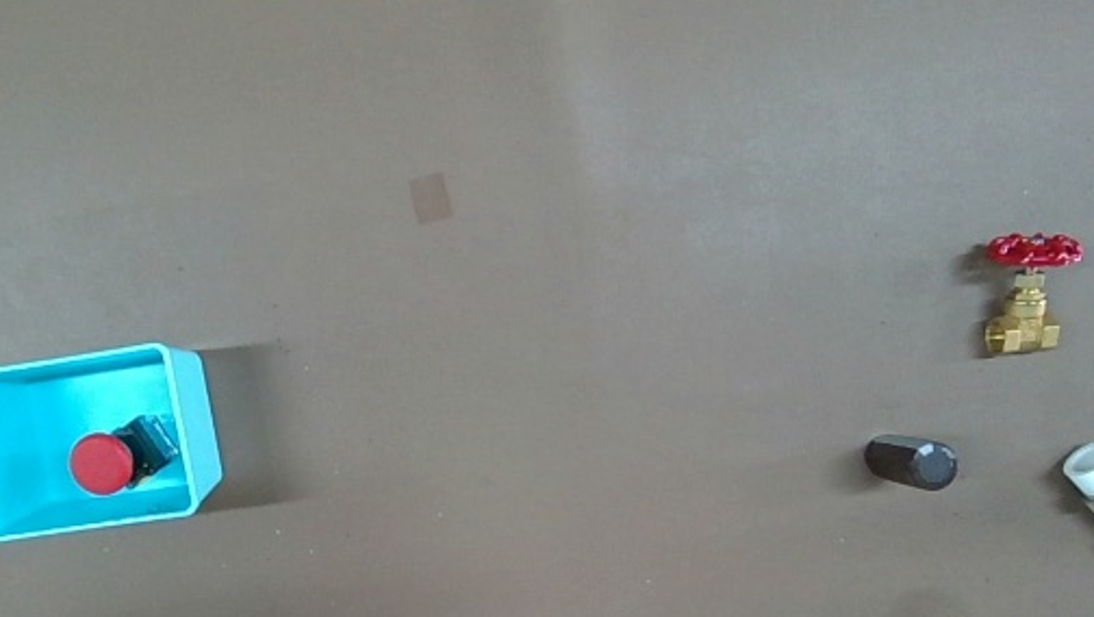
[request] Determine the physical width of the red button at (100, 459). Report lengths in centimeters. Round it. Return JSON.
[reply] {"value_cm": 4}
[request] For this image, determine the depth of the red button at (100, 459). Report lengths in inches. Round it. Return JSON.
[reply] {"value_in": 20}
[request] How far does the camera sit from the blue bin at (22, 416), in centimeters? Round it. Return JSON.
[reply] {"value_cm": 58}
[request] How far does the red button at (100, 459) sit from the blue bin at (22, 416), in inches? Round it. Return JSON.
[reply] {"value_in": 4}
